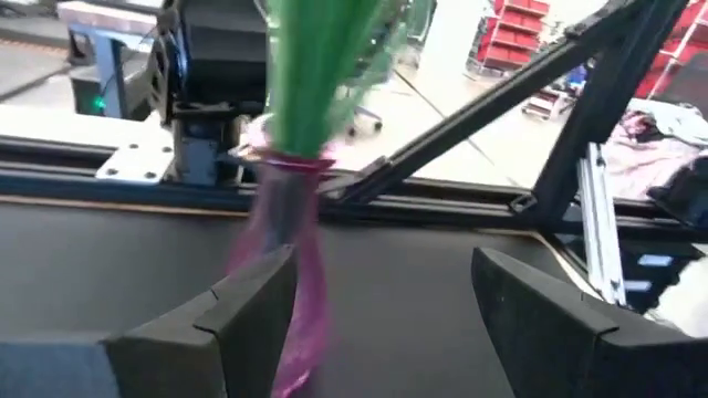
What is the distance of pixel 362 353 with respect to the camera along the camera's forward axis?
0.222 metres

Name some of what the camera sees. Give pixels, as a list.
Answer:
- pink glass vase (309, 299)

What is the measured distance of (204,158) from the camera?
299mm

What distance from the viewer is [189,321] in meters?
0.061

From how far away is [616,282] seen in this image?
1.072 ft

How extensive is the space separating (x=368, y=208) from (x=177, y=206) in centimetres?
17.0

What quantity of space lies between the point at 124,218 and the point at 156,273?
0.242ft

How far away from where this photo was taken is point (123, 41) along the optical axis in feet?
3.756

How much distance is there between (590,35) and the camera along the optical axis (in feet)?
0.968

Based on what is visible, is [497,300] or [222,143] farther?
[222,143]

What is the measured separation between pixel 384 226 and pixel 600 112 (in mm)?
229

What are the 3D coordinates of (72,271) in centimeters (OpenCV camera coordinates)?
(-18.5, 4.5, 23.1)

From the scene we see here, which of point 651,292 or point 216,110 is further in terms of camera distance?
point 651,292

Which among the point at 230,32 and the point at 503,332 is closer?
the point at 503,332

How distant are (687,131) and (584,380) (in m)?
2.705

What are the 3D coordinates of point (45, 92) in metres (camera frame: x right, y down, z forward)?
(-2.214, -0.783, 2.530)

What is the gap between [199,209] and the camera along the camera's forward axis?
12.27 inches

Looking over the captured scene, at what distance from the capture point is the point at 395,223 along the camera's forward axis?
35.2 centimetres
